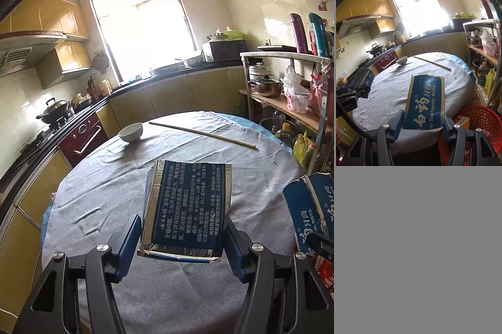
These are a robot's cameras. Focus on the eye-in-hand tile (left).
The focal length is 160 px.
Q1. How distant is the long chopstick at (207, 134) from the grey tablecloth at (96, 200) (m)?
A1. Close to 0.427 metres.

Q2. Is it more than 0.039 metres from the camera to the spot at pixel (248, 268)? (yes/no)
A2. Yes.

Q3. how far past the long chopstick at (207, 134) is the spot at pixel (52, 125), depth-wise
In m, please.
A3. 0.496 metres farther.

